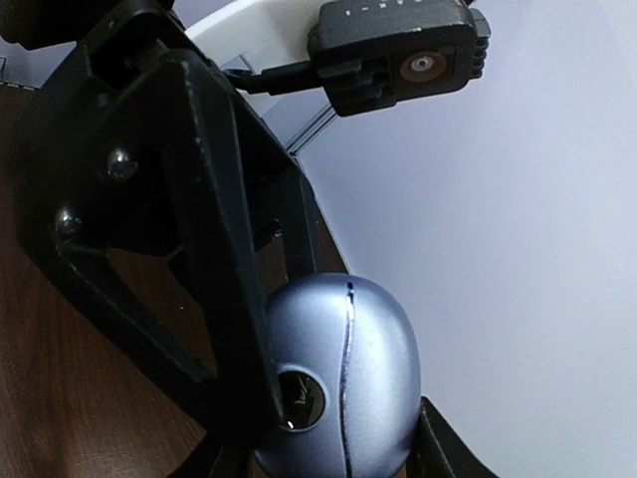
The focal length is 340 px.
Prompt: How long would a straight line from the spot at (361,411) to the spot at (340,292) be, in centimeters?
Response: about 2.9 centimeters

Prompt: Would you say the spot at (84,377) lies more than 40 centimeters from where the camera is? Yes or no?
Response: no

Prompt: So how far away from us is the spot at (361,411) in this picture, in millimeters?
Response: about 70 millimeters

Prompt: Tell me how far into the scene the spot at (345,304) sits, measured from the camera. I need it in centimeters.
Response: about 8.0 centimeters

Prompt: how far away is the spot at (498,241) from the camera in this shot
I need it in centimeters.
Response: about 59.3 centimeters

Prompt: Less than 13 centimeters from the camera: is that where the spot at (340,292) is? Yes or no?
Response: yes

